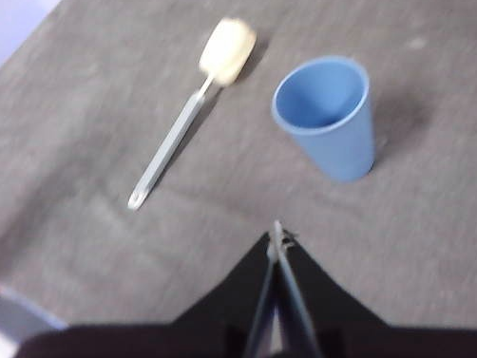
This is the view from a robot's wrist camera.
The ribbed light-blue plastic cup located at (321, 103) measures 77 mm across.
